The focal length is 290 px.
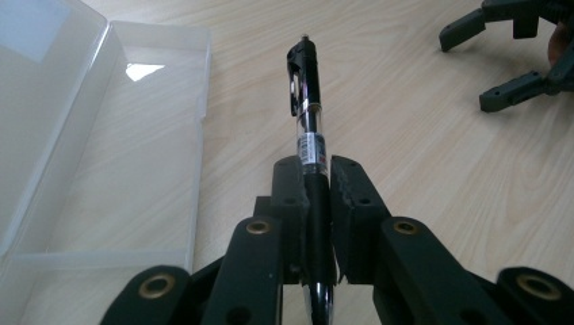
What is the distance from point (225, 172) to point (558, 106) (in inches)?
12.18

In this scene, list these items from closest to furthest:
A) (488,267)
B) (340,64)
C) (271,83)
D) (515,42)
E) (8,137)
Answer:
1. (8,137)
2. (488,267)
3. (271,83)
4. (340,64)
5. (515,42)

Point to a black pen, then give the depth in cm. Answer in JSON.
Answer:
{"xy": [310, 127], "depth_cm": 11.8}

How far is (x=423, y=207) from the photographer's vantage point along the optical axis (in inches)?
7.36

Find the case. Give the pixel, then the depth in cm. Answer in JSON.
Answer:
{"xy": [102, 136], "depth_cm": 18.0}

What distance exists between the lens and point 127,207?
0.158m

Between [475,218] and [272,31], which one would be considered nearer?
[475,218]

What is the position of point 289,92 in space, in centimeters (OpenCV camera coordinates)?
(0.1, -5.4, 22.6)

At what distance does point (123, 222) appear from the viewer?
153 millimetres

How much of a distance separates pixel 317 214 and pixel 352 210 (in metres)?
0.021

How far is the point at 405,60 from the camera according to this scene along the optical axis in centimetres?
27.6

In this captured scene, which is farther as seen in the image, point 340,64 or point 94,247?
point 340,64

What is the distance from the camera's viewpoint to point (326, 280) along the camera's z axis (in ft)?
0.279

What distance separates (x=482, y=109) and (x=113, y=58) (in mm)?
294

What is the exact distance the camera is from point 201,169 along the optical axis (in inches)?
6.99

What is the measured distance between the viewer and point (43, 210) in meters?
0.147

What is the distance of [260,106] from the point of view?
0.701ft

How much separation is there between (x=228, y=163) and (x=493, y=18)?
274 mm

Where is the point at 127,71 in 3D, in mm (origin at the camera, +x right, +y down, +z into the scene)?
(-116, -67, 213)
